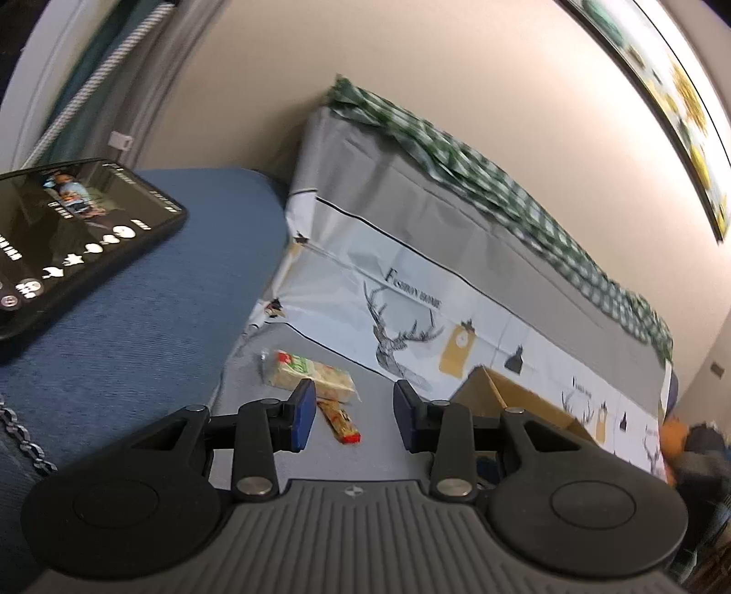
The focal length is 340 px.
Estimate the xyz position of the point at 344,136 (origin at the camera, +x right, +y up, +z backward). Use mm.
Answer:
(-22, 323, -594)

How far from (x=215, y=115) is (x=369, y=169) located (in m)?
0.451

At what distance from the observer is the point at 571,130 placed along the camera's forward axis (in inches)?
30.99

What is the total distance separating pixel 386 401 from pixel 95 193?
0.455m

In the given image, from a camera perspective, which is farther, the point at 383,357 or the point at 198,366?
the point at 383,357

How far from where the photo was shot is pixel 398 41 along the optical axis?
2.233 feet

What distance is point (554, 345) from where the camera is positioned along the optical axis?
77.3cm

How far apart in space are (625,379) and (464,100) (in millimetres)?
1024

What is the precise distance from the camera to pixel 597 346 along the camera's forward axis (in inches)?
32.40

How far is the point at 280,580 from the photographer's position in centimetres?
3.7

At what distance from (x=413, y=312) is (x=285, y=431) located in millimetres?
601

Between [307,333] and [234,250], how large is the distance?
299 mm

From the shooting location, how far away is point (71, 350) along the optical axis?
82mm

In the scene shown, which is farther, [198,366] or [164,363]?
[198,366]

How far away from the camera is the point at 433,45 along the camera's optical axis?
2.259 ft

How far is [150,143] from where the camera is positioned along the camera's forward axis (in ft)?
2.346

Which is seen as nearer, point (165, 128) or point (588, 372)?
point (165, 128)

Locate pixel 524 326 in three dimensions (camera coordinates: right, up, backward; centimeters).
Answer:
(40.3, -5.0, -74.5)

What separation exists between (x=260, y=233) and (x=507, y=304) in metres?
0.587

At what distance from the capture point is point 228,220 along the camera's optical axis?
28.6cm

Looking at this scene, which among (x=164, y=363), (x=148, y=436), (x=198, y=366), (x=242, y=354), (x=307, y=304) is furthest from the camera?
(x=307, y=304)

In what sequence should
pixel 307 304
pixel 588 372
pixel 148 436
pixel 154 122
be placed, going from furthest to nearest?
pixel 588 372 > pixel 154 122 > pixel 307 304 > pixel 148 436

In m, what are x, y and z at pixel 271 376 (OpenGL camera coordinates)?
(-0.098, -0.082, -0.380)
